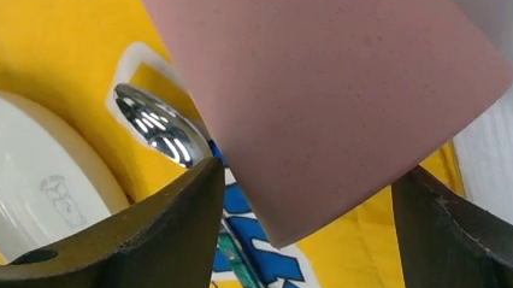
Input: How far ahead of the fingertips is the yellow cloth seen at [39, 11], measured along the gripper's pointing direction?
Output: The yellow cloth seen at [39, 11]: 13.5 cm.
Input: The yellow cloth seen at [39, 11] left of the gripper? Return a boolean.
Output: True
